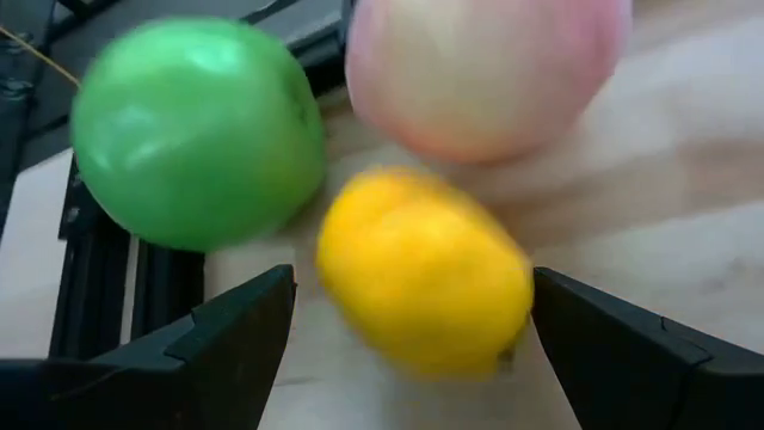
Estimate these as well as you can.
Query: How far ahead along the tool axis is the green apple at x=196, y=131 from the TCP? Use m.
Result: Close to 0.016 m.
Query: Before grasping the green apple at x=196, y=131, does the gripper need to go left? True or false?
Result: true
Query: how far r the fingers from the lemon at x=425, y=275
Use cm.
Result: Close to 2.6 cm.
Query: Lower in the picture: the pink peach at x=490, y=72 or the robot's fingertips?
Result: The robot's fingertips are lower in the picture.
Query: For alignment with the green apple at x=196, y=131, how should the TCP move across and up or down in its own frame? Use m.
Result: Shift 0.065 m left and 0.041 m up.
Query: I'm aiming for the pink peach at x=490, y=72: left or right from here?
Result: Right, no doubt.
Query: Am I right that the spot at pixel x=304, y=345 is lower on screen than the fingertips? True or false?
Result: True.
